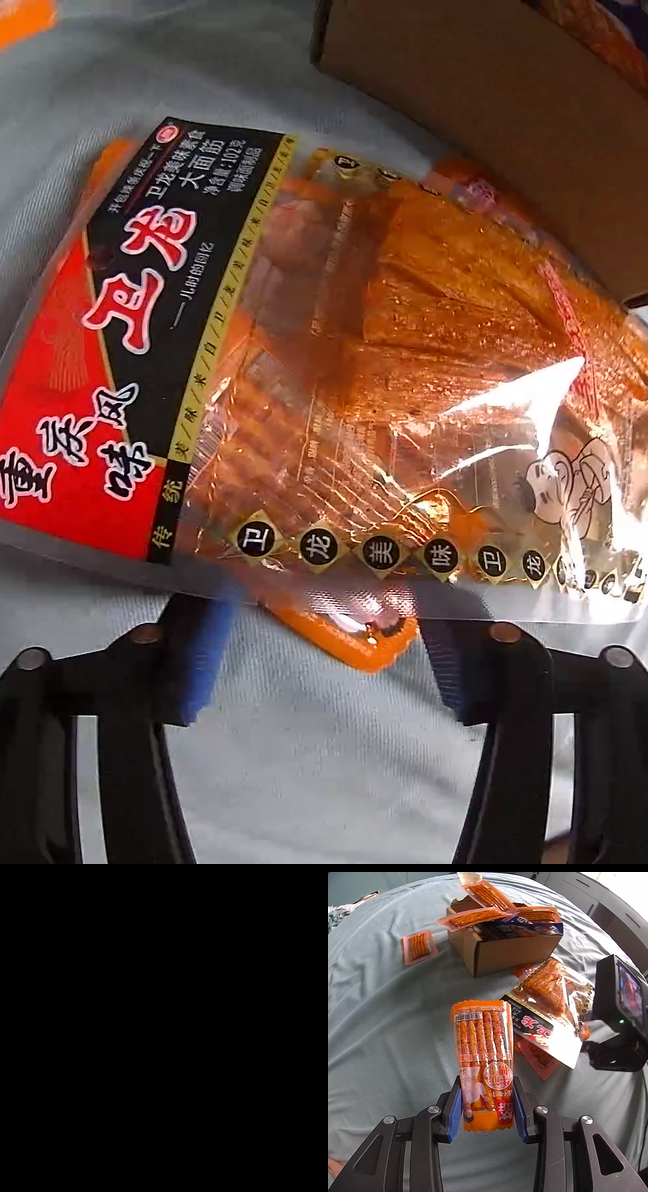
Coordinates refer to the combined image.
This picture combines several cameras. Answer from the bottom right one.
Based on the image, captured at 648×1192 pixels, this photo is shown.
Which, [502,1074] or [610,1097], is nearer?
[502,1074]

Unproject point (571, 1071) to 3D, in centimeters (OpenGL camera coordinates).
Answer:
(13.3, -6.2, -21.1)

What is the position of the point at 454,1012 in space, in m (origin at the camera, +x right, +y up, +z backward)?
(-0.024, 0.014, -0.109)

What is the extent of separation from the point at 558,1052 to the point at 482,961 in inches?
6.82

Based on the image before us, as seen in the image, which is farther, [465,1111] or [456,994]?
[456,994]

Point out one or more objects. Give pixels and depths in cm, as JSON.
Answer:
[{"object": "open brown cardboard box", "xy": [508, 945], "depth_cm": 20.1}, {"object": "grey-blue bedsheet", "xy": [365, 1025], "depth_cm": 19.0}, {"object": "small pink flat sachet", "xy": [418, 947], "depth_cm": 25.6}]

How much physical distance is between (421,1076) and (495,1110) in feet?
0.424

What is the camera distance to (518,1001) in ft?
0.759

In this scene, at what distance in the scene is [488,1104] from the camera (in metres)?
0.092

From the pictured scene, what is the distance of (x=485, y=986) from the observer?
243mm

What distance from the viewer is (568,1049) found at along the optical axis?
0.672 feet

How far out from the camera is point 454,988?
0.233 m

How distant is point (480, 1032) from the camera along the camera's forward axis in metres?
0.102

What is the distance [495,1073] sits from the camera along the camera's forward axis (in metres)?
0.097

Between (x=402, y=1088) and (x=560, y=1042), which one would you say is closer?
(x=402, y=1088)

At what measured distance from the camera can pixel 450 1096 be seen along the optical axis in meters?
0.086

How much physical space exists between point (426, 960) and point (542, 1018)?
22.3 cm

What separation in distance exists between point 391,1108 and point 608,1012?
0.263 metres
